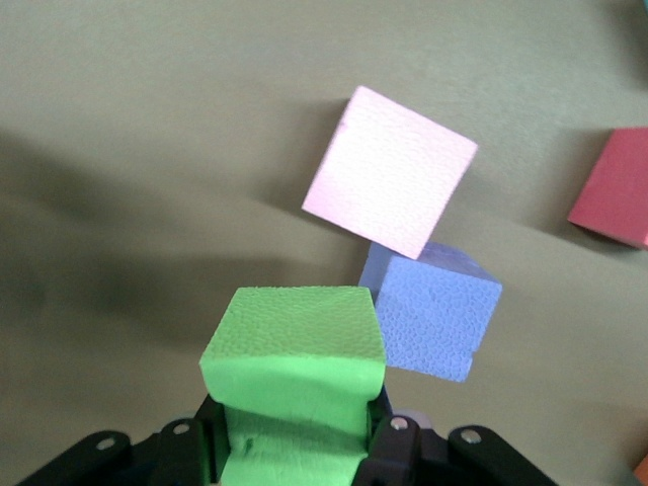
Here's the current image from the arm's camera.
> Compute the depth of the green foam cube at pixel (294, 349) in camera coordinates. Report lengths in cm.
12.6 centimeters.
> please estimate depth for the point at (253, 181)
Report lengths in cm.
23.4 centimeters.
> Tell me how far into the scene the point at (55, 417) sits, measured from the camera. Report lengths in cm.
27.1 centimeters.
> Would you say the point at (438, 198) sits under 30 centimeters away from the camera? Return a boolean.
True
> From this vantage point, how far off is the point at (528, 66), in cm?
22.1 centimeters.
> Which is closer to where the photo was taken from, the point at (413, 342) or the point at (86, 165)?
The point at (413, 342).
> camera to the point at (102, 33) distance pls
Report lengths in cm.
21.2 centimeters.
